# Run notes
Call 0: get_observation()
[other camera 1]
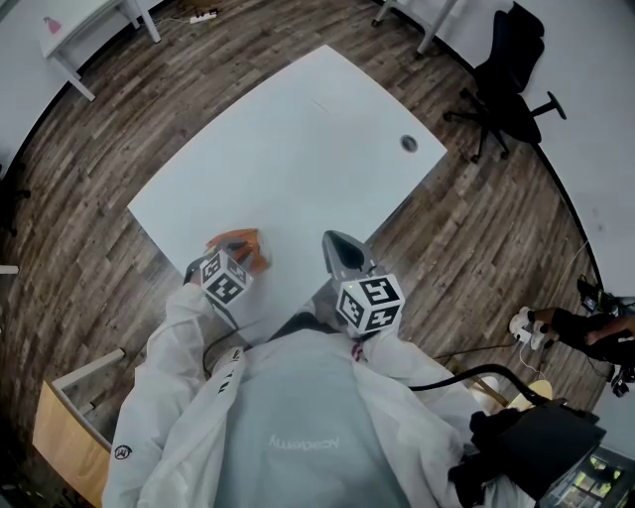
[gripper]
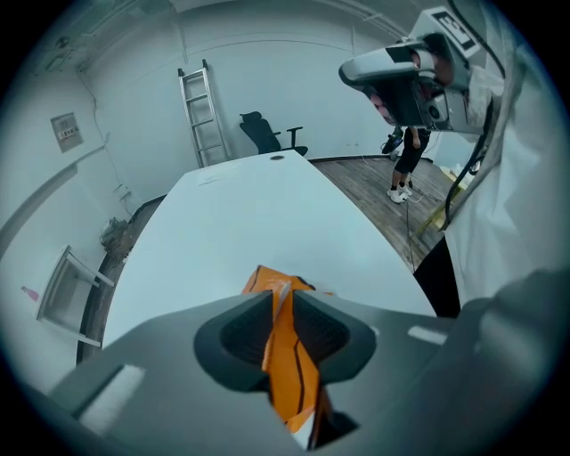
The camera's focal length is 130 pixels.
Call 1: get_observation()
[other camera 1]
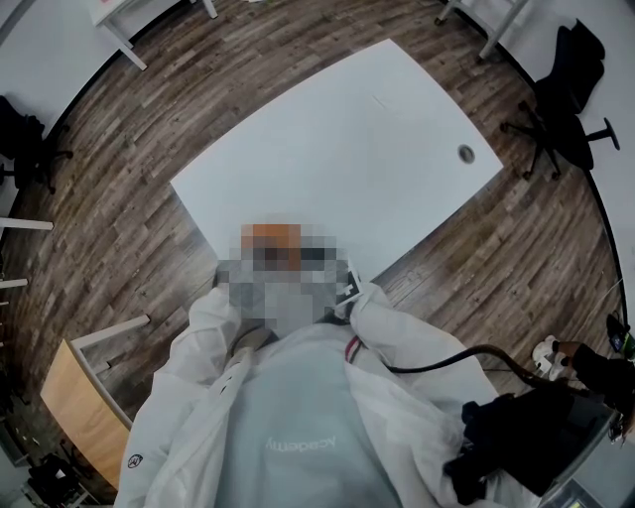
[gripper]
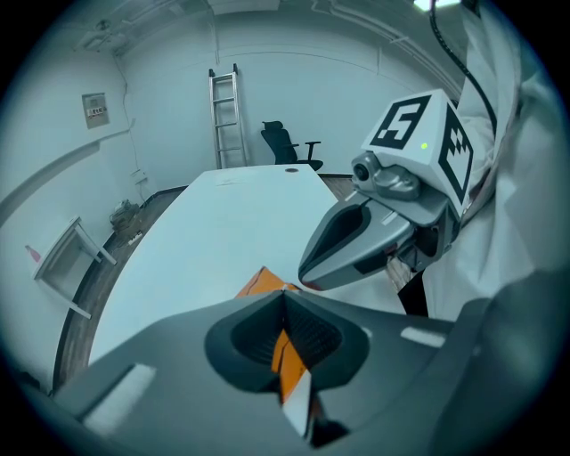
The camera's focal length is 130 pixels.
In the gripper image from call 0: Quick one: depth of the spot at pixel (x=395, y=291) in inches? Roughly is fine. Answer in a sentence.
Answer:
The estimated depth of the spot at pixel (x=395, y=291) from the camera is 5 inches.
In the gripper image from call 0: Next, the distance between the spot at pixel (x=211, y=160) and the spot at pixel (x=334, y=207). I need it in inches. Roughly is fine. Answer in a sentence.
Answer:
The segment joining the spot at pixel (x=211, y=160) and the spot at pixel (x=334, y=207) has a length of 80 inches.
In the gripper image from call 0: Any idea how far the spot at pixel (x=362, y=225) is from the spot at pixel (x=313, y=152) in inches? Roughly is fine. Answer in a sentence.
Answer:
Going straight from the spot at pixel (x=362, y=225) to the spot at pixel (x=313, y=152) covers 88 inches.
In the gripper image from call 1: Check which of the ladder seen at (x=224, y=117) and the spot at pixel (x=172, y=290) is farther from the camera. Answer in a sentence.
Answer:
Of the ladder seen at (x=224, y=117) and the spot at pixel (x=172, y=290), the camera is farther from the ladder seen at (x=224, y=117).
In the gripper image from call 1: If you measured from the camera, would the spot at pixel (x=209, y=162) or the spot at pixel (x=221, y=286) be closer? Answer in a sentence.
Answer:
Of the spot at pixel (x=209, y=162) and the spot at pixel (x=221, y=286), nearest the camera position is the spot at pixel (x=221, y=286).
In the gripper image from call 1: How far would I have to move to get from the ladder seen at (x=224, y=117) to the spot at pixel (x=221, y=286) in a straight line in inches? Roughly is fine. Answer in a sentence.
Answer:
Between the ladder seen at (x=224, y=117) and the spot at pixel (x=221, y=286), the distance is 83 inches.
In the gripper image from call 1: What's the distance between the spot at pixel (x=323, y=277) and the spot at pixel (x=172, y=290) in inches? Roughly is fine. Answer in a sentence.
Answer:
Measured in 3D, the distance from the spot at pixel (x=323, y=277) to the spot at pixel (x=172, y=290) is 10 inches.
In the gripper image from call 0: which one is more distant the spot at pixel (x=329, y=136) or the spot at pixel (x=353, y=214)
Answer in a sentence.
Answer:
Of the spot at pixel (x=329, y=136) and the spot at pixel (x=353, y=214), the one with the larger depth is the spot at pixel (x=329, y=136).
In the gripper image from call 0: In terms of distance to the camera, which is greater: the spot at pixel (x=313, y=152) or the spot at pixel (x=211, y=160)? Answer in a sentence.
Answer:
For the spot at pixel (x=313, y=152) versus the spot at pixel (x=211, y=160), the deeper object is the spot at pixel (x=313, y=152).
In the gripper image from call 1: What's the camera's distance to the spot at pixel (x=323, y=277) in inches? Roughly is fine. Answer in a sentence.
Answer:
The camera is separated from the spot at pixel (x=323, y=277) by 4 inches.
